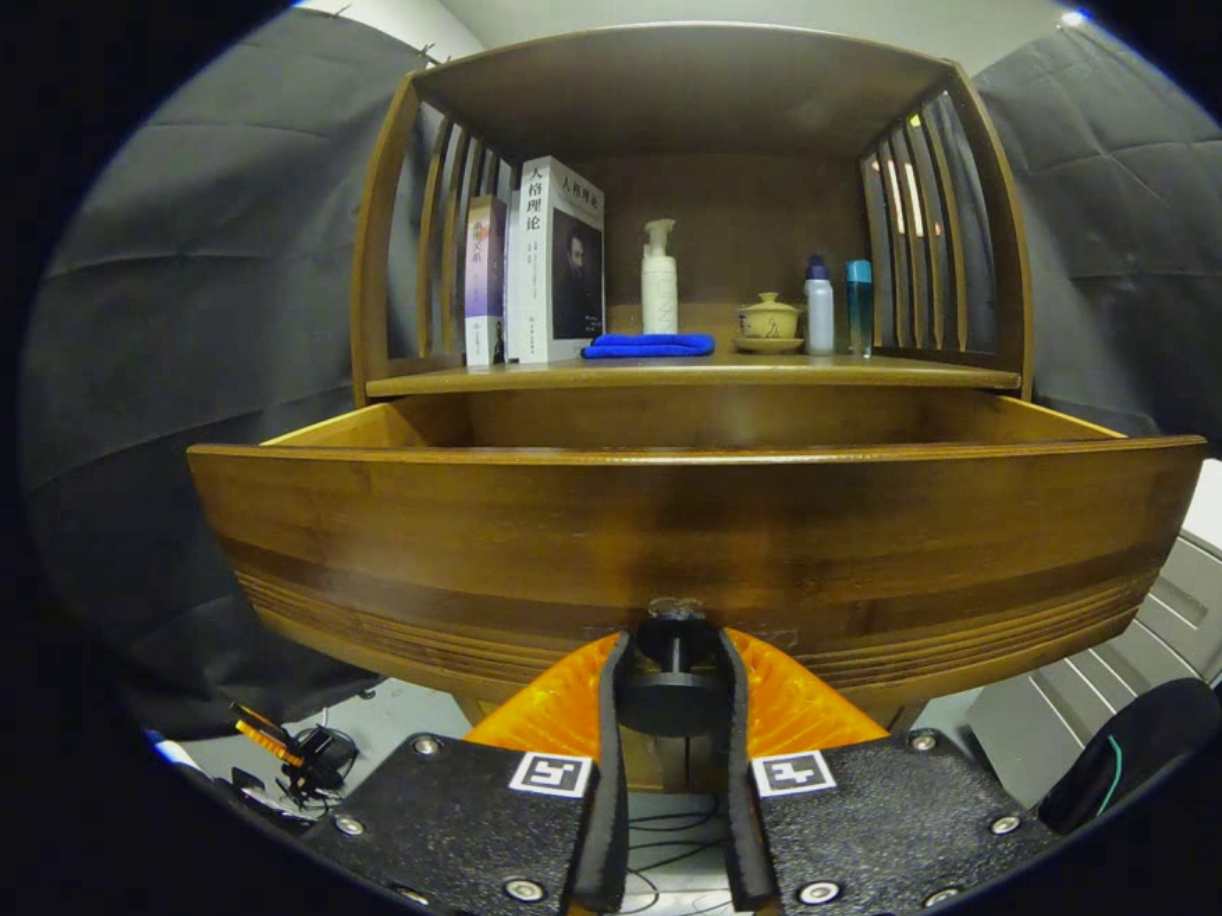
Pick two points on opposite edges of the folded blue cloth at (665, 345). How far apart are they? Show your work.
True span ~ 14.2 cm
Opposite edges: (586, 347), (714, 344)
Apparent span = sqrt((714 - 586)**2 + (347 - 344)**2) = 128 px
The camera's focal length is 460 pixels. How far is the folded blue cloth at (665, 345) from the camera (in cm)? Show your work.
Distance = focal length * true span / apparent span = 460 * 14.2 / 128 = 51.0 cm
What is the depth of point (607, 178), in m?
0.561
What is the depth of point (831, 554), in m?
0.149
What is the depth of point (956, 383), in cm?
29.1
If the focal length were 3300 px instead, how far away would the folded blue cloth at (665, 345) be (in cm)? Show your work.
Distance = focal length * true span / apparent span = 3300 * 14.2 / 128 = 366.1 cm
